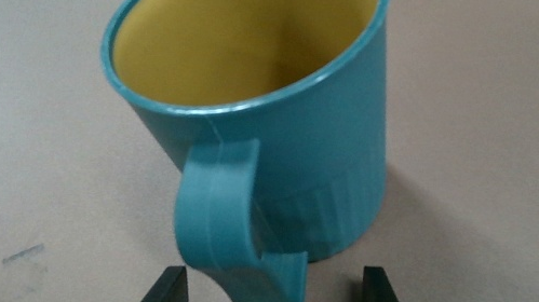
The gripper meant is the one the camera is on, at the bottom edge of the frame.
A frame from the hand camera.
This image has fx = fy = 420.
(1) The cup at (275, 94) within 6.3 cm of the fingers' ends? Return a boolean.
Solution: false
